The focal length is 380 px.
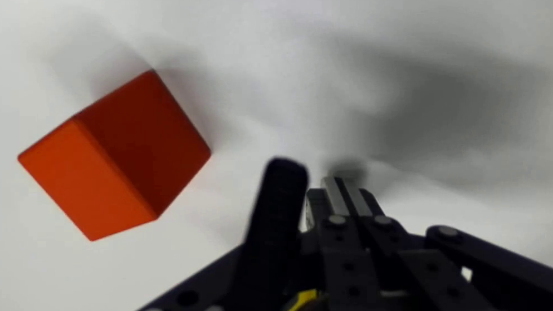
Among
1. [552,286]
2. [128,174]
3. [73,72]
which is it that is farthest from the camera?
[73,72]

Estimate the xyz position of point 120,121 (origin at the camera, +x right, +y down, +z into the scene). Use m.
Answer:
(-0.062, -0.013, 0.149)

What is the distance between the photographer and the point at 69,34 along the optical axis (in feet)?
0.583

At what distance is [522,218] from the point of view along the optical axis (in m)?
0.153

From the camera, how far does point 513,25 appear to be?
12.0 centimetres

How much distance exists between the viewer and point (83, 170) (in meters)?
0.147

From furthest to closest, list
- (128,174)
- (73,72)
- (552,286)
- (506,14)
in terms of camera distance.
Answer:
(73,72)
(128,174)
(506,14)
(552,286)

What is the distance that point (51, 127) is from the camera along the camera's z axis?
219mm

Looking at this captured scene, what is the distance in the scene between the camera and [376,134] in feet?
0.507

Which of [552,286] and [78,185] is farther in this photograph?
[78,185]

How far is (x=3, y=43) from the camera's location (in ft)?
0.642

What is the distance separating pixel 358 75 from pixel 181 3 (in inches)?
2.98

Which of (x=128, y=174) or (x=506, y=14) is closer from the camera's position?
(x=506, y=14)

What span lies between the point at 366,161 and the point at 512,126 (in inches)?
2.09

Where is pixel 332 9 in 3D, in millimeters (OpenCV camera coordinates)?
(20, -51, 134)

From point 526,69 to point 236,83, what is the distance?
0.104m

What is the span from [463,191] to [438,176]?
0.038 feet

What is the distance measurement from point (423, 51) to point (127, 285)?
0.875 ft

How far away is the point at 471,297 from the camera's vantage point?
0.281 feet

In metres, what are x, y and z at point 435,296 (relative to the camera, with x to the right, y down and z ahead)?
(0.035, 0.031, 0.086)

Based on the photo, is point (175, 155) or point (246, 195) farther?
point (246, 195)

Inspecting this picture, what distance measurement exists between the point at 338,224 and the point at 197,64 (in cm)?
9.3

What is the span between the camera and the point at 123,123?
0.492ft
